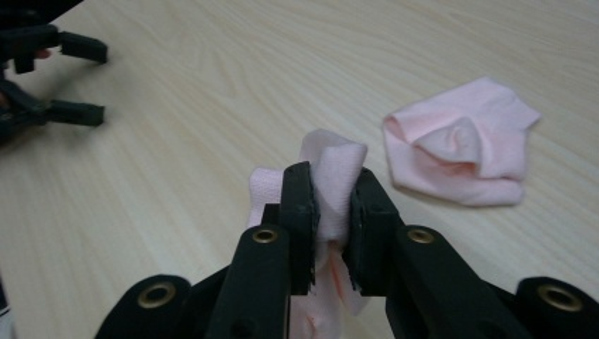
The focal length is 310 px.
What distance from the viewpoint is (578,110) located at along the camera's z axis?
21.3 centimetres

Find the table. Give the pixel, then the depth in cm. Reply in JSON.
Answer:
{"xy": [175, 106], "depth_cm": 28.9}

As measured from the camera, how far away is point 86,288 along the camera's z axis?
226 millimetres

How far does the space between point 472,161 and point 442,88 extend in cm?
8.0

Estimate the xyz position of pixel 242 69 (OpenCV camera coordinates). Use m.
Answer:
(-0.054, -0.094, 0.292)

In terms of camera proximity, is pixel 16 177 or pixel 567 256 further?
pixel 16 177

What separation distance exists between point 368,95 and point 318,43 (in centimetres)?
7.8

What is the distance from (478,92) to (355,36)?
119mm

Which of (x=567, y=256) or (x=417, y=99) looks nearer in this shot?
(x=567, y=256)

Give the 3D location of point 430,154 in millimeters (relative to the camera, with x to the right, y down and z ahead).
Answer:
(86, -9, 200)

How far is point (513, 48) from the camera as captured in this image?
0.24m

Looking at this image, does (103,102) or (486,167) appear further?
(103,102)

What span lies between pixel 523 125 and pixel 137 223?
29.3cm

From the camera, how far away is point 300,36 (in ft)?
0.97

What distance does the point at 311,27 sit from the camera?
11.74 inches

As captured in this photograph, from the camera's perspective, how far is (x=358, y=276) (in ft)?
0.26

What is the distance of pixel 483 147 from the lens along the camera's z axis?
200 millimetres

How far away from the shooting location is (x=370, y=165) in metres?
0.23
